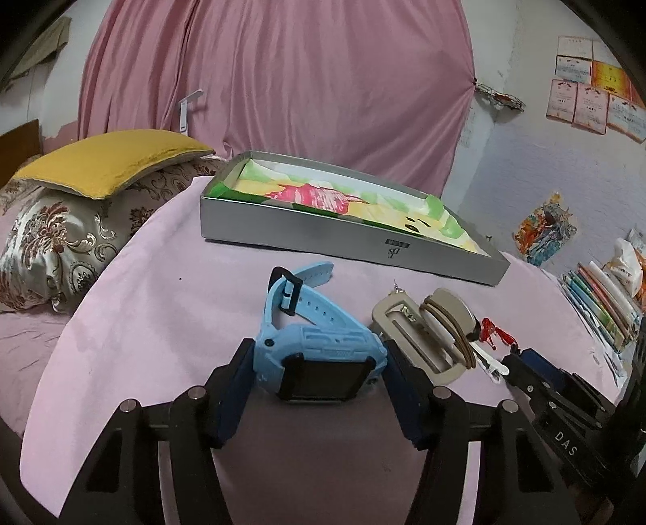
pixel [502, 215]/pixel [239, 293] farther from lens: pixel [502, 215]
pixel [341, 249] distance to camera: 8 in
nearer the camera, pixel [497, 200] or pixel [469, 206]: pixel [497, 200]
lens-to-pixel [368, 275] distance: 8 in
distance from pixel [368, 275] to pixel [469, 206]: 60 in
